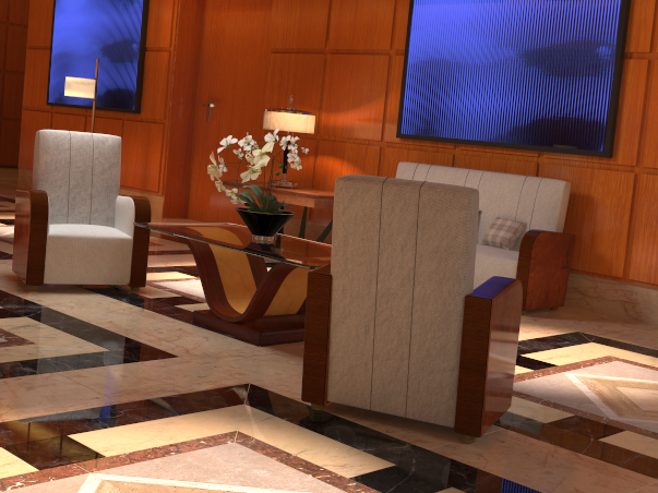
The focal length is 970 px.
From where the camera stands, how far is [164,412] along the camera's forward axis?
12.1 feet

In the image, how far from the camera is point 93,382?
4.00m

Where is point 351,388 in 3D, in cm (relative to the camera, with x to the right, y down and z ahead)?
(9, 55, 380)

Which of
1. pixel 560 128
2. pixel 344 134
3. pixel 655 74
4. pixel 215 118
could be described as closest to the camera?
pixel 655 74

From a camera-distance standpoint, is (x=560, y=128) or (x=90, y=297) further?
(x=560, y=128)

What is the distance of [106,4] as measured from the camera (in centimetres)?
1131

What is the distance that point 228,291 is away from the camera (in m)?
5.39

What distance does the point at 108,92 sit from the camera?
1129 cm

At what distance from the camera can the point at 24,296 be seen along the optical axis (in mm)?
5651

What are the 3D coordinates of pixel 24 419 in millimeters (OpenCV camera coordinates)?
(-1078, 611, 3452)

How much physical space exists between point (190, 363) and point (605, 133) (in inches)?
151

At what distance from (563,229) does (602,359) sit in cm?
194

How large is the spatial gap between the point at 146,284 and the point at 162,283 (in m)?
0.13

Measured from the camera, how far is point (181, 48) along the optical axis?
10.6m

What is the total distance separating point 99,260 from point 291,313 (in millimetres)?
1402

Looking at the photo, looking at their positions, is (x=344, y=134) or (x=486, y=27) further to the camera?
(x=344, y=134)

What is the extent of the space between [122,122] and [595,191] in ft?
20.1

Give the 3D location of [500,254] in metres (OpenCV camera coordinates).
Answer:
(1.21, 0.06, 6.81)

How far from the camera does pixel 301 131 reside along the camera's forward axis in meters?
8.23

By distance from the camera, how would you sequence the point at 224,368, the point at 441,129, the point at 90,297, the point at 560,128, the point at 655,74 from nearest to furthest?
the point at 224,368, the point at 90,297, the point at 655,74, the point at 560,128, the point at 441,129

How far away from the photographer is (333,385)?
383cm

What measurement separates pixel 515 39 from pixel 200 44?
4475 millimetres
